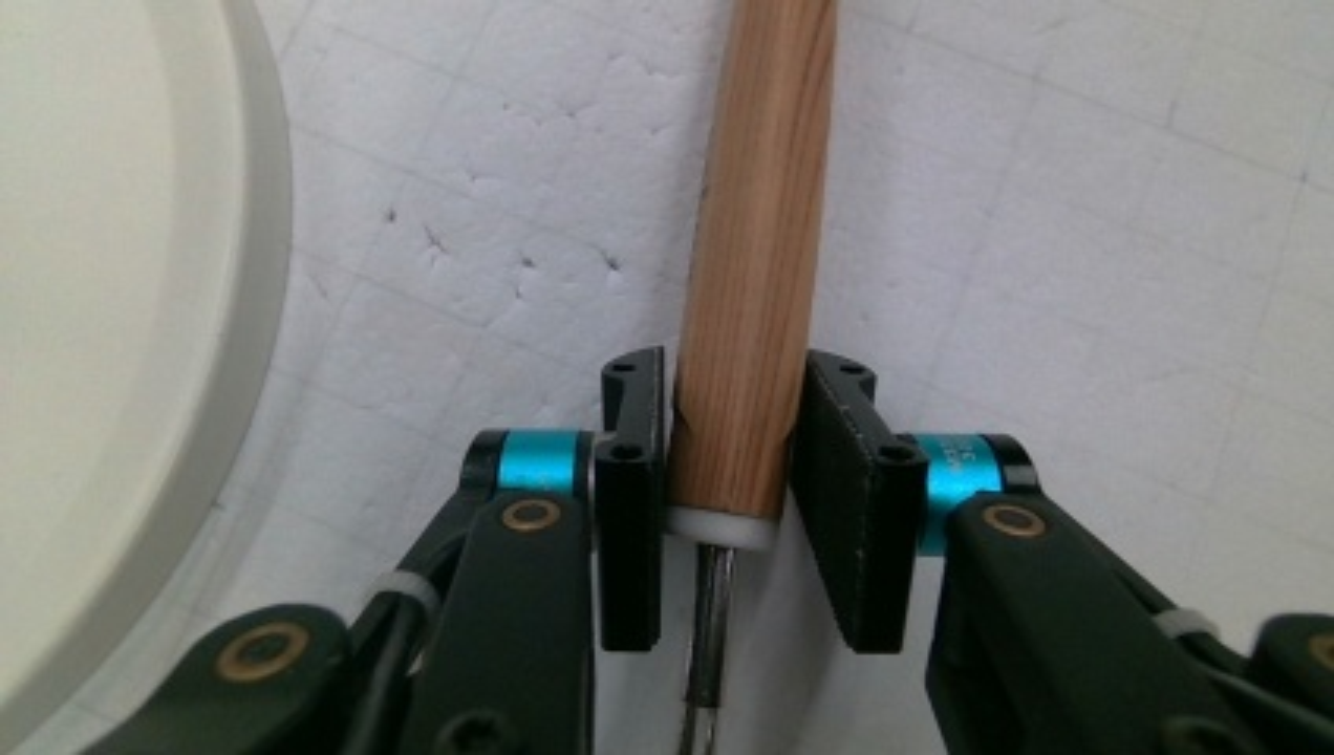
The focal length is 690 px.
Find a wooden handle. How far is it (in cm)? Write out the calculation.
Position in the image: (756, 234)
Opposite edges: (697, 245), (813, 262)
Size in pixels = sqrt((813 - 697)^2 + (262 - 245)^2) = 117 px
Real size: about 1.5 cm
Depth = focal length * real size / size in pixels = 690 * 1.5 / 117 = 8.8 cm
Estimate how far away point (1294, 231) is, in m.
0.115
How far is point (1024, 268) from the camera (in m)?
0.114
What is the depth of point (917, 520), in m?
0.071
